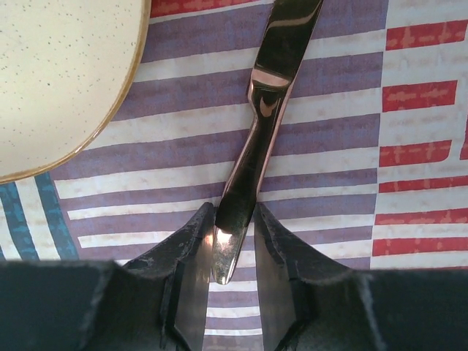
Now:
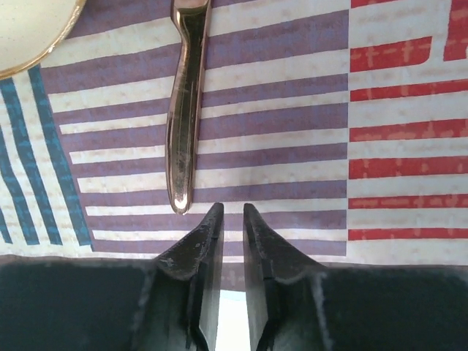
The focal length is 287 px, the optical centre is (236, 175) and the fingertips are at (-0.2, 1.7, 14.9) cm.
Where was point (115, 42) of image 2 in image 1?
[138, 130]
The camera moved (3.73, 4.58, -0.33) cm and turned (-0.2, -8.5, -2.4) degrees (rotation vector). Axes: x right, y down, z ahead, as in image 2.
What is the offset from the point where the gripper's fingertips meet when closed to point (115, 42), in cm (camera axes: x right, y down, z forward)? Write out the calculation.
Match in image 1: (138, 130)
Lens distortion: small
Without the rotation = (138, 130) rotated by (0.2, 8.5, 2.4) degrees = (185, 128)
Parallax in y = 128 - 42 = 86 px
Pixels from centre = 128 - 175 = -47 px
Depth = (focal length × move down - pixels from centre × move ahead) / parallax = (287 × 4.58 - (-47) × (-0.33)) / 86 = (1314.46 - 15.51) / 86 = 1298.95 / 86 = 15.1 cm
Right of the camera ≈ -6.4 cm
Down from the camera ≈ -7.1 cm
Offset = (right, down, depth) - fingertips = (-6.4, -7.1, 15.1) - (-0.2, 1.7, 14.9) = (-6.2, -8.8, 0.2) cm
Between the fingers? no
